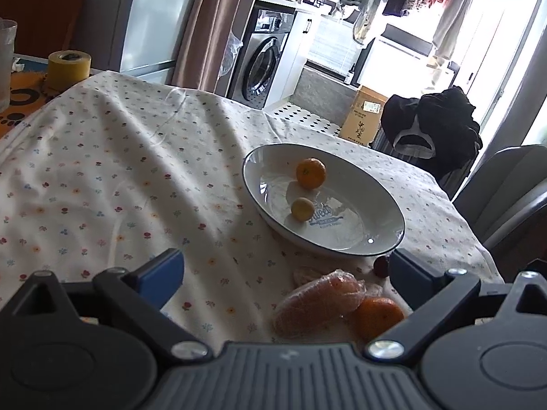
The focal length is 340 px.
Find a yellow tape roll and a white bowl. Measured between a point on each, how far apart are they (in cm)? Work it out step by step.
Yellow tape roll: at (70, 67), depth ≈ 44.0 cm
White bowl: at (358, 218), depth ≈ 42.3 cm
Offset across the image ≈ 49.6 cm
Depth offset = 44.0 - 42.3 = 1.7 cm
Distance = √(offset across the image² + depth offset²) = √(49.6² + 1.7²) = 49.6 cm
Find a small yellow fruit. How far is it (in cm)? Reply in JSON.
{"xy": [303, 208], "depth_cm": 37.2}
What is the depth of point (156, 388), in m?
0.048
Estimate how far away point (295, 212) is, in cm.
37.3
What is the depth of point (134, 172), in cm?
35.1
